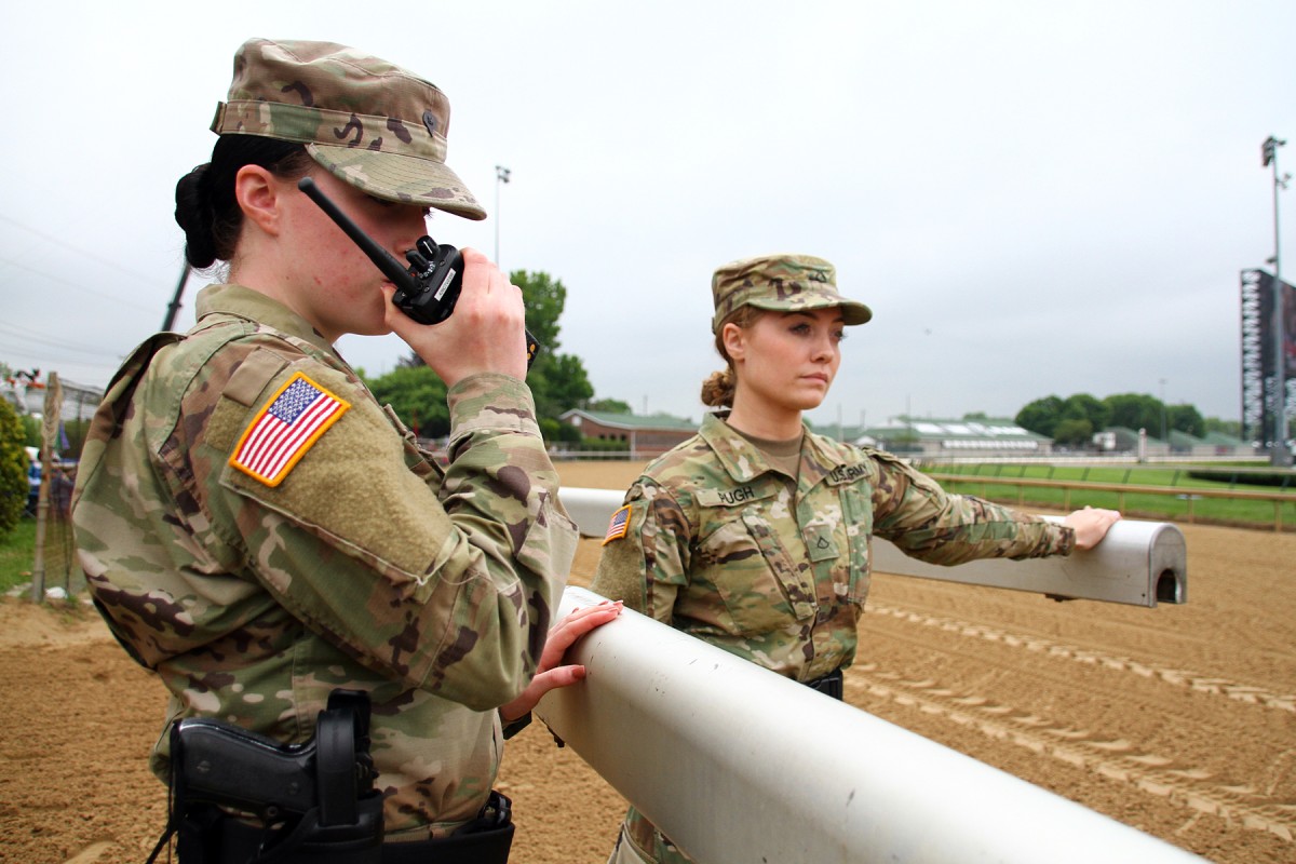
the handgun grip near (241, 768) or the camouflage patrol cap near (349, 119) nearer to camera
handgun grip

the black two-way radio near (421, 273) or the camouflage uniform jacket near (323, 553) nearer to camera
camouflage uniform jacket

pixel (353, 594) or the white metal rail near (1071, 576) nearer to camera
pixel (353, 594)

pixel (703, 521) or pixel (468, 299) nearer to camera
pixel (468, 299)

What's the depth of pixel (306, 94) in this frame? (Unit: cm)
102.5

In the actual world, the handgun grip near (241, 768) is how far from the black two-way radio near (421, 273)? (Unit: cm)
46.8

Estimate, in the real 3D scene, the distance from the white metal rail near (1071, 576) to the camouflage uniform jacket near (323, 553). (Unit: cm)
130.8

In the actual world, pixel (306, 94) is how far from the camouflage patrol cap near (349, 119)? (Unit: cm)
4.6

